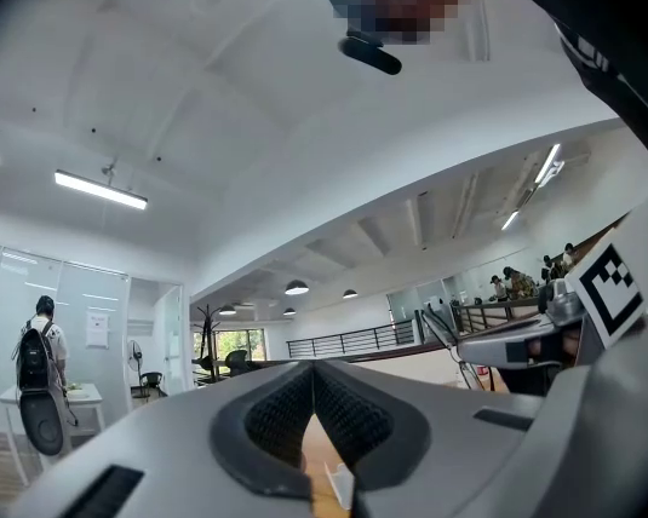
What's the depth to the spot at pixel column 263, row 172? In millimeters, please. Approximately 2291 millimeters.
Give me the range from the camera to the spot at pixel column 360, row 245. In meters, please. Approximately 4.858 meters.
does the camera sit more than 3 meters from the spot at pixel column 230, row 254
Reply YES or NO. NO.
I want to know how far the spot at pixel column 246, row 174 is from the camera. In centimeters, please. Approximately 249.5 centimeters.
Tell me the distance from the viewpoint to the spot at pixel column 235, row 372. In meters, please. Approximately 1.301 meters.
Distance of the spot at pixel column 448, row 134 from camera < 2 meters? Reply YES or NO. YES.
